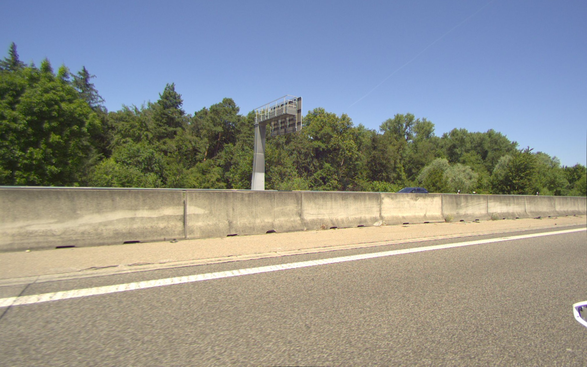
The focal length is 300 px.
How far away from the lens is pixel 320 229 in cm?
922

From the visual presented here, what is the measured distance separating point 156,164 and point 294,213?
45122 millimetres

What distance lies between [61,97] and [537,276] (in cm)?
3118

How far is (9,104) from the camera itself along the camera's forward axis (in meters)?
22.3

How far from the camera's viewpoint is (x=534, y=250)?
7.22m

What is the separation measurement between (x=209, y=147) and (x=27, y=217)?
62.8m

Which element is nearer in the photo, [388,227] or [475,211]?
[388,227]

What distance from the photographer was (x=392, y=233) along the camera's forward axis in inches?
355

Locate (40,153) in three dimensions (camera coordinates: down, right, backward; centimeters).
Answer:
(-237, -1947, -2297)

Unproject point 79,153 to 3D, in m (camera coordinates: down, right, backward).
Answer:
(-2.72, -19.19, -26.78)

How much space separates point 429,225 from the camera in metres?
10.9

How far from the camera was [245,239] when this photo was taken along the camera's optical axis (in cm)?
732

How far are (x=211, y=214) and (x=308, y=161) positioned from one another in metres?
66.8

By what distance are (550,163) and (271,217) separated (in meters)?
95.9

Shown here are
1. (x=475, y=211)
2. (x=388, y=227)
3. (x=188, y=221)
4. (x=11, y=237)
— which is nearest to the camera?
(x=11, y=237)

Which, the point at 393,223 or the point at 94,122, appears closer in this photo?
the point at 393,223

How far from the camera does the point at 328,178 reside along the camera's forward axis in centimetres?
7400

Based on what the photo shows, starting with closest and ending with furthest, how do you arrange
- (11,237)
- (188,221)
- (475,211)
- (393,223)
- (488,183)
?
(11,237)
(188,221)
(393,223)
(475,211)
(488,183)

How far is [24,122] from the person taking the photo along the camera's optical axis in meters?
22.8

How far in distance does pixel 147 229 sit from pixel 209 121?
2335 inches

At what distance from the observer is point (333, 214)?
10.2 meters

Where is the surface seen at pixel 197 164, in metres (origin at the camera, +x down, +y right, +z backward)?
(-3.83, -18.21, -55.68)

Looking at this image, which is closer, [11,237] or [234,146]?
[11,237]
